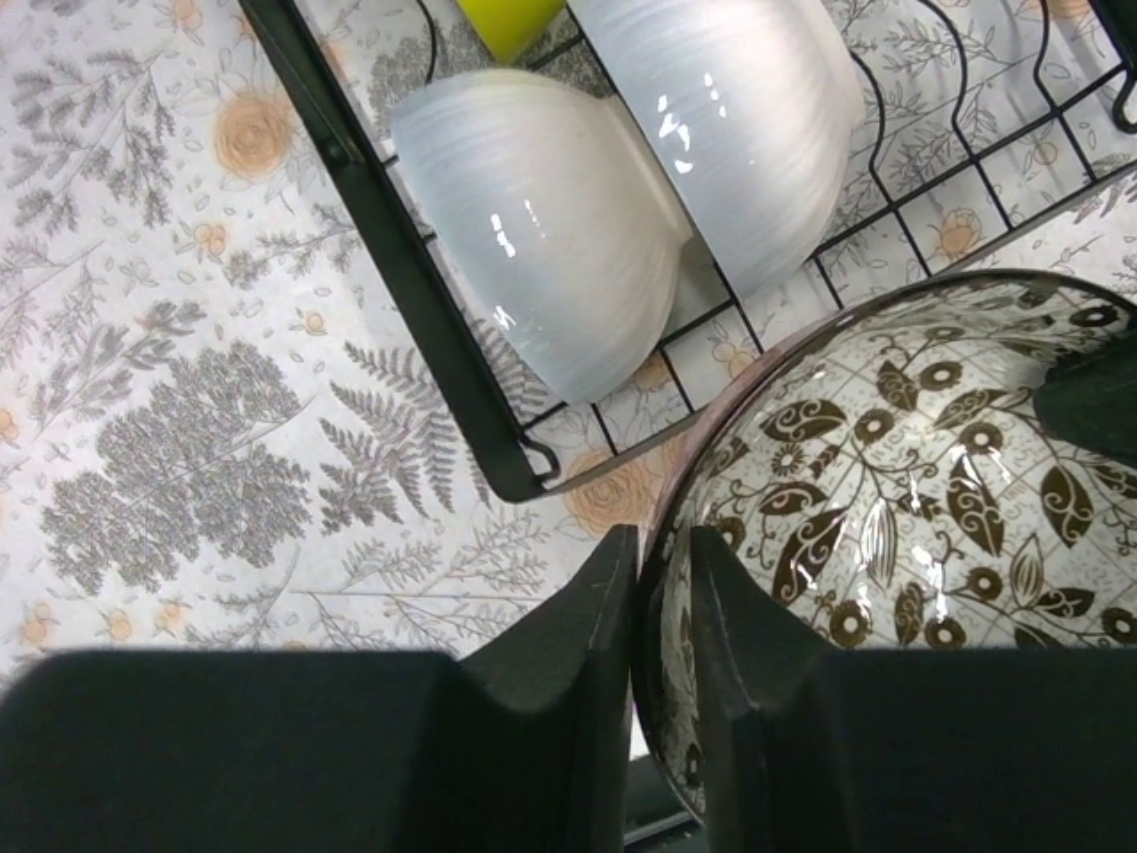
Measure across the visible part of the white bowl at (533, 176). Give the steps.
Actual span: about 10.4 cm
Edge pixels: (475, 71), (637, 369)
Span in the image = sqrt((637 - 475)^2 + (369 - 71)^2) = 339 px
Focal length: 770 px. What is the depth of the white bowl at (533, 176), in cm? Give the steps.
Distance = focal length * actual span / span in the image = 770 * 10.4 / 339 = 23.6 cm
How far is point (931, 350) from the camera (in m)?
0.160
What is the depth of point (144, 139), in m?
0.364
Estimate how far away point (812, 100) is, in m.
0.220
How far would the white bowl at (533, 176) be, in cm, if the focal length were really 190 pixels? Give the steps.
Distance = focal length * actual span / span in the image = 190 * 10.4 / 339 = 5.8 cm
